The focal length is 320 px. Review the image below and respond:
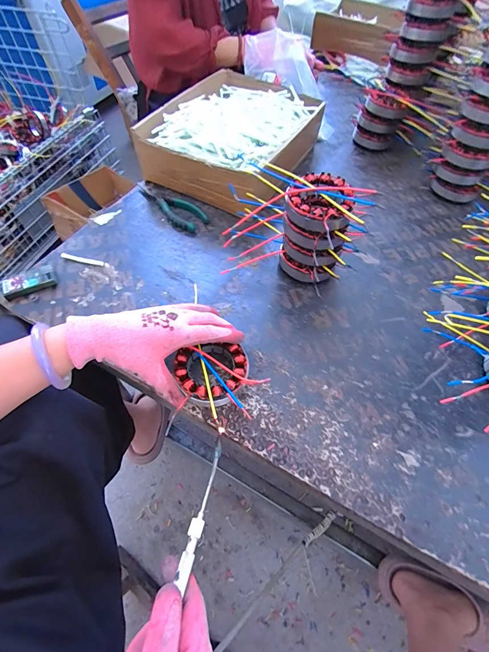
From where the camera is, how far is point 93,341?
1.005ft

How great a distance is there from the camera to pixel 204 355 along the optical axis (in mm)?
374

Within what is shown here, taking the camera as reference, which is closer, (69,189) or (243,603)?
(243,603)

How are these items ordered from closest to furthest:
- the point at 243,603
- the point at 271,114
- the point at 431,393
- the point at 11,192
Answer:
the point at 431,393 → the point at 271,114 → the point at 243,603 → the point at 11,192

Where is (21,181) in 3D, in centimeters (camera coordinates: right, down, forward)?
(-71.0, -46.0, 101.2)

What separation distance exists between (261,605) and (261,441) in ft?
1.944

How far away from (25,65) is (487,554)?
5.696ft

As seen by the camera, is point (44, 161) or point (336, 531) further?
point (44, 161)

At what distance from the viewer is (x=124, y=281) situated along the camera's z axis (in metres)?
0.469

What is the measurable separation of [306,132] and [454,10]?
359mm

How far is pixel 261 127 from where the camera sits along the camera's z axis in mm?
560

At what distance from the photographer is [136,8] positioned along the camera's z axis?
740 mm

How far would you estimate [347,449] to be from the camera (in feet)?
1.156

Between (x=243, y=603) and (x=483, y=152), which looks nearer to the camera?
(x=483, y=152)

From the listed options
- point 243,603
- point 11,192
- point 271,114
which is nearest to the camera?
point 271,114

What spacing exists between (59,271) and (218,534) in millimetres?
691

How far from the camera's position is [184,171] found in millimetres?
536

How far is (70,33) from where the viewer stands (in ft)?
3.325

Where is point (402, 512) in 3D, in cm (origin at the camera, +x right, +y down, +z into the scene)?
(15.9, 18.7, 31.9)

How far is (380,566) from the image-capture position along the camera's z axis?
0.599m

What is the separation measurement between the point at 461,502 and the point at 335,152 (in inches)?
26.49

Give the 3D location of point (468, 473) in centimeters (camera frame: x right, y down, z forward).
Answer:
(24.2, 15.9, 34.3)

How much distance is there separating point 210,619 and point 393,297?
76.3cm
